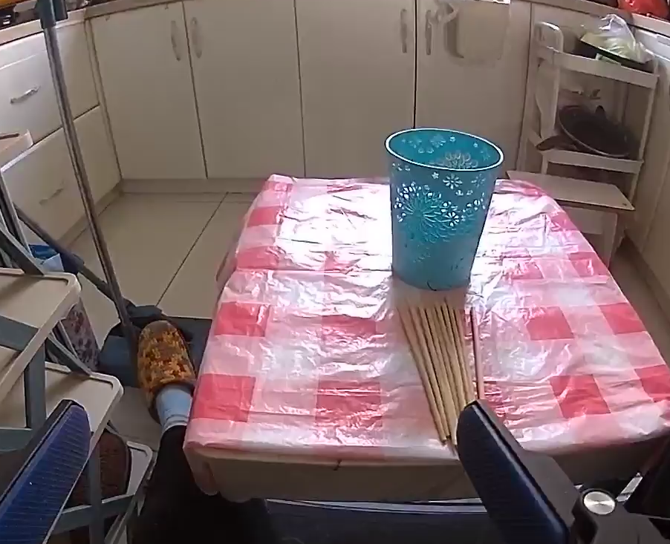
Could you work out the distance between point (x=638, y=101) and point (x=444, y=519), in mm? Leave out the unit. 1313
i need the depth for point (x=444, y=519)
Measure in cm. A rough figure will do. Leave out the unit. 69
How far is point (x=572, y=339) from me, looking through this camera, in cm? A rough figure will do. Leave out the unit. 46
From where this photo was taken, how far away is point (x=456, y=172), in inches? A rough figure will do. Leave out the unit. 17
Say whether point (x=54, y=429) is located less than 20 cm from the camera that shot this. yes
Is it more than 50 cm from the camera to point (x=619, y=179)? yes
